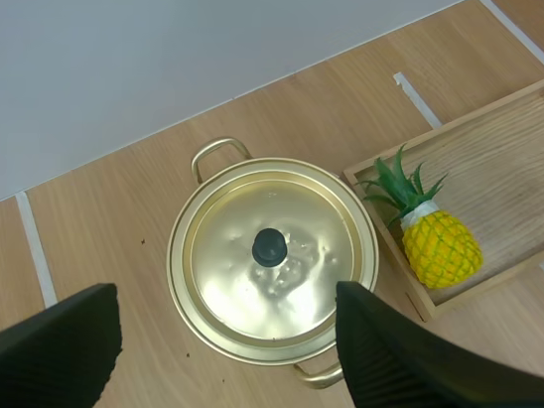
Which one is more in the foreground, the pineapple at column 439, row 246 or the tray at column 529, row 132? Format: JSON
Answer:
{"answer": "pineapple"}
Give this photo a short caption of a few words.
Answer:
Golden pot beside pineapple in tray
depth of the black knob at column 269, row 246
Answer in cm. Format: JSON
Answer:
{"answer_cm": 29}
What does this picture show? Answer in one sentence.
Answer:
A gold-coloured lidded pot with two handles sits on a wooden surface beside a wooden tray holding a toy-like pineapple, with dark gripper fingers at the bottom edge.
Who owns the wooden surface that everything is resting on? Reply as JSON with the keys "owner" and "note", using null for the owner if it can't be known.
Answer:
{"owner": null, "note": "The photo doesn't show who owns it, so I can't tell."}
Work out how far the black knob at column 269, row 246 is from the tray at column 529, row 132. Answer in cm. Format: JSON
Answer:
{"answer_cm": 32}
